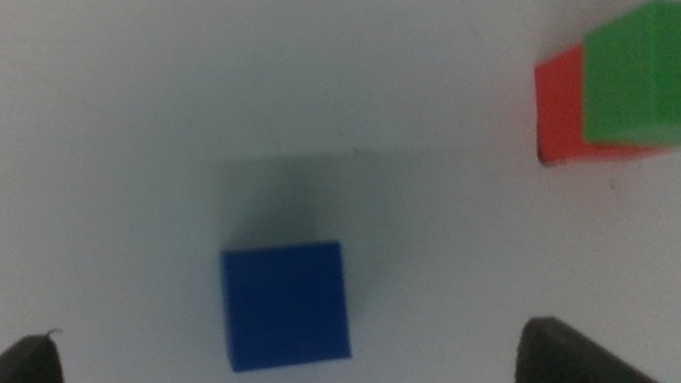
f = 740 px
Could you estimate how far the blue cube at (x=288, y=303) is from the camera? Its depth is about 301 millimetres.
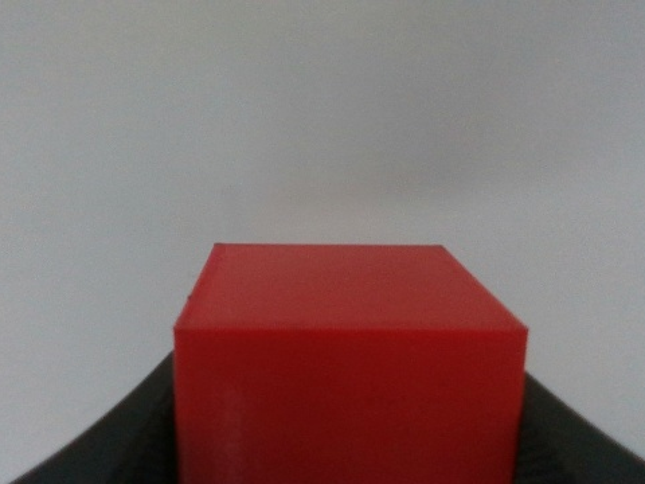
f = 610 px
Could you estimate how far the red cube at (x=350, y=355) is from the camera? Its depth is about 81 millimetres.
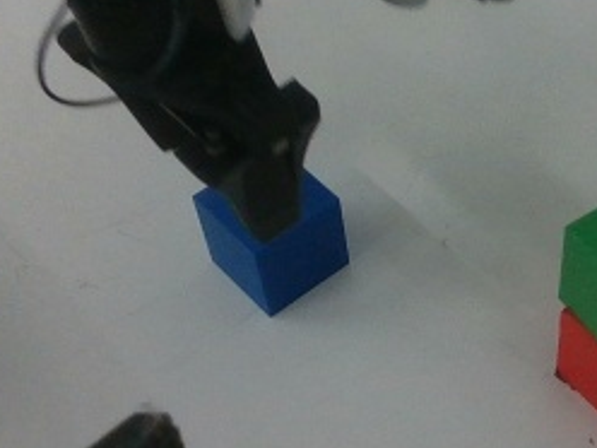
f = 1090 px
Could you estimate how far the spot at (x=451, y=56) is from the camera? Its depth is about 640 millimetres.
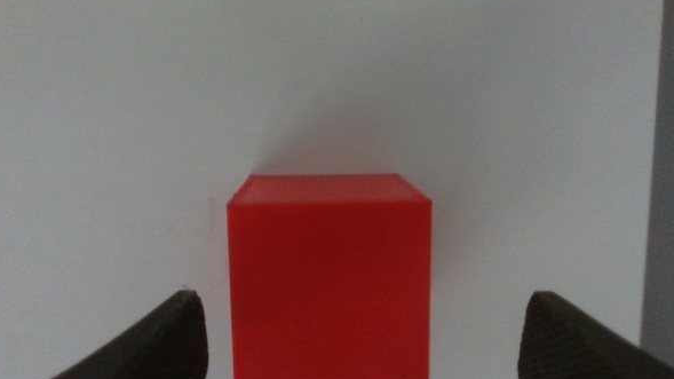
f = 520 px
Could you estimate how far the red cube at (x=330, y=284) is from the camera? Its depth is about 121 millimetres.
